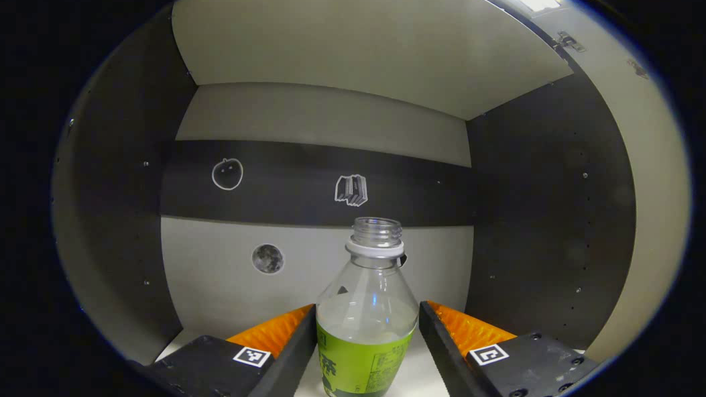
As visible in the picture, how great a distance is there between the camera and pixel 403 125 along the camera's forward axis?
0.32 meters

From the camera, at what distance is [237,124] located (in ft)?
0.83

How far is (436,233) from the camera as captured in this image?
305 millimetres

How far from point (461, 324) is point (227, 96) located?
406 millimetres

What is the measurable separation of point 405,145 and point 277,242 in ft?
0.79

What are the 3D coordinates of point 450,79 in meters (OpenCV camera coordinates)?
(0.140, -0.203, 0.248)

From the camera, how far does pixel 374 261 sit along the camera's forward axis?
109mm

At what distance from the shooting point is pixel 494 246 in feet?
0.94

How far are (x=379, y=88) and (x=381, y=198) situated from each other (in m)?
0.20

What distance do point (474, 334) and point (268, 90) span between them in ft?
1.28

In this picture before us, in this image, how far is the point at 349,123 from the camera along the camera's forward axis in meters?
0.30

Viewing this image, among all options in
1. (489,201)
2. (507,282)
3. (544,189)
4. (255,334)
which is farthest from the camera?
(489,201)

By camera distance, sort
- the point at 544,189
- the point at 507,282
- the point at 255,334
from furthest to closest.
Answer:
the point at 507,282
the point at 544,189
the point at 255,334

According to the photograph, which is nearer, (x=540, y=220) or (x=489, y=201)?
(x=540, y=220)

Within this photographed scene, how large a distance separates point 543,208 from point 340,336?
0.30 m

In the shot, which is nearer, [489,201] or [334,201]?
[334,201]

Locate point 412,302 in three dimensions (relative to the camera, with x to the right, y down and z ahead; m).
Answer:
(0.036, 0.073, 0.114)

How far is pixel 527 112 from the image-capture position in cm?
22.3

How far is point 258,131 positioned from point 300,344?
10.89 inches

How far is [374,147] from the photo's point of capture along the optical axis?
0.982 feet

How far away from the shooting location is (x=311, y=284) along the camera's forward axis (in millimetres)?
248

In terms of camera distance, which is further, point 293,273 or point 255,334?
point 293,273

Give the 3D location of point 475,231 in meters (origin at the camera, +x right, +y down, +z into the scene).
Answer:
(0.216, 0.065, 0.333)
